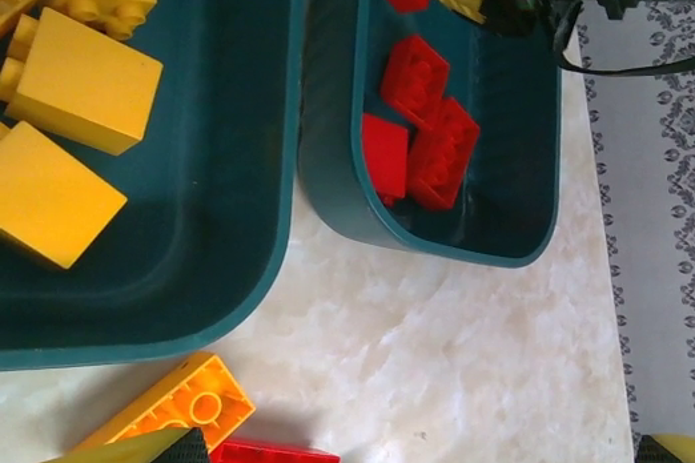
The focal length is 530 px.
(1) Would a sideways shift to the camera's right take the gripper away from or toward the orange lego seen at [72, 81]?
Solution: away from
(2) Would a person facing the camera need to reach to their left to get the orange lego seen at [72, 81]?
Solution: no
